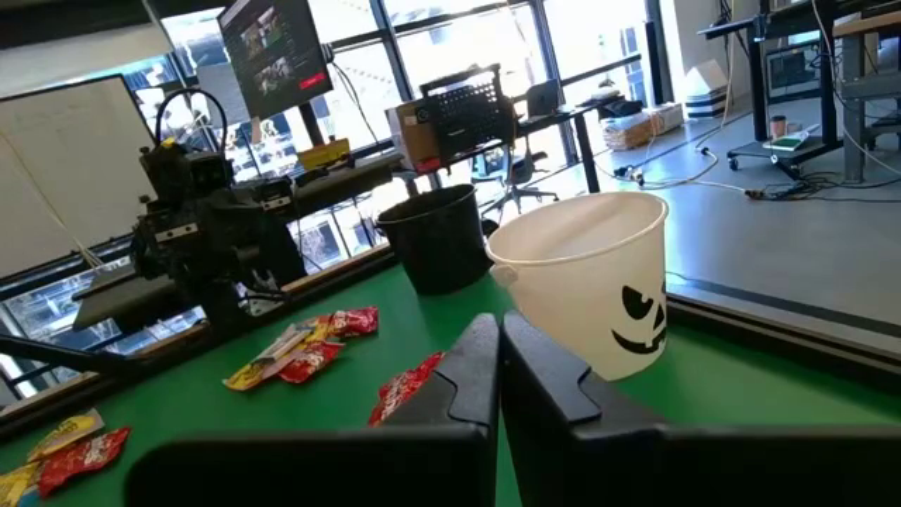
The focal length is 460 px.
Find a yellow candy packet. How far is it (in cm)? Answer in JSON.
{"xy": [307, 333], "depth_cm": 60.3}
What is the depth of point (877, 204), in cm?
237.3
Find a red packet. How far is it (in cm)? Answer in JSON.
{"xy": [86, 457], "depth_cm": 47.7}
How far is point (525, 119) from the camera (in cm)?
313.1
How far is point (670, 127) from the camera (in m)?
4.870
